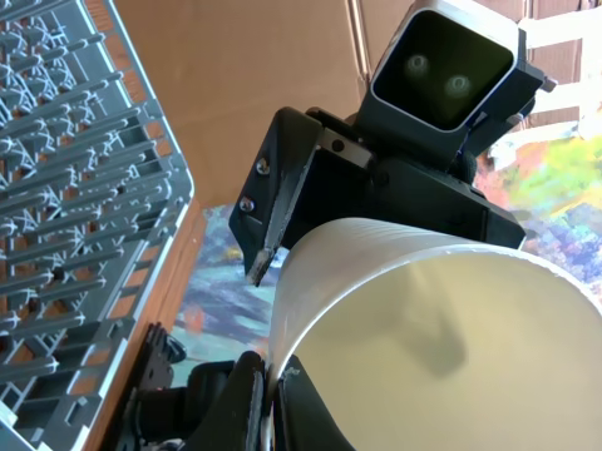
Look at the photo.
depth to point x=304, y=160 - 0.162 m
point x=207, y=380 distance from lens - 0.492 m
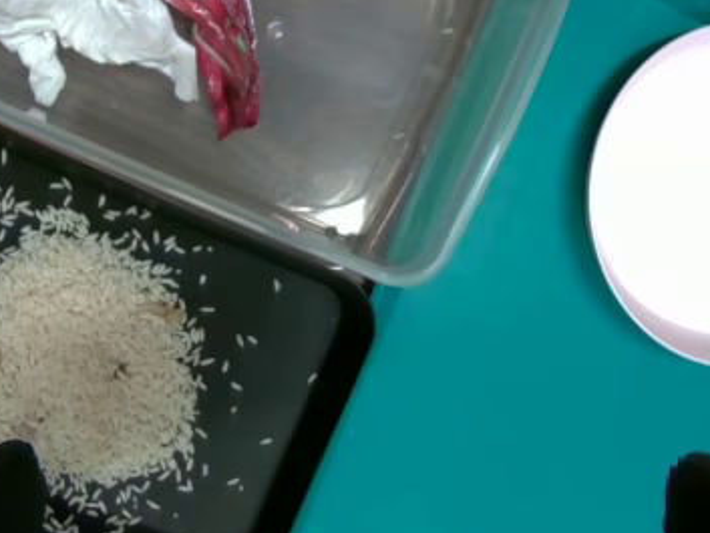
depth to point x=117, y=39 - 0.288 m
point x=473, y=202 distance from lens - 0.240 m
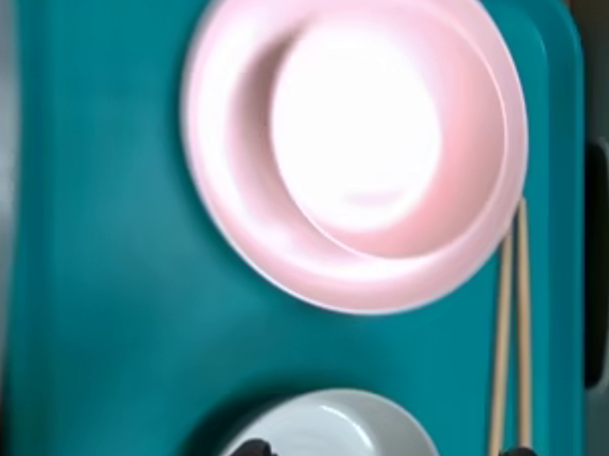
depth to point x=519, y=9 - 0.376 m
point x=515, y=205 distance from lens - 0.345 m
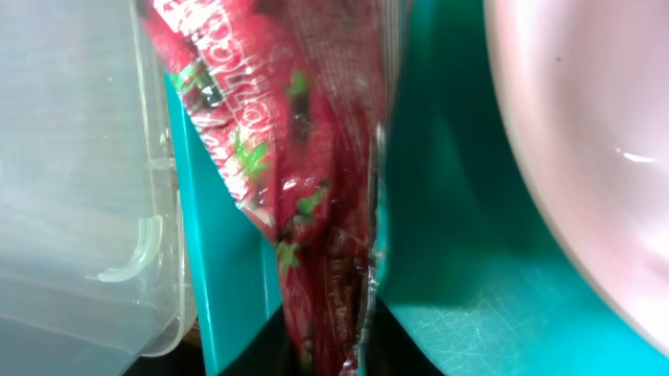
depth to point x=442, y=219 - 0.088 m
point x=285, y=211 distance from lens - 0.072 m
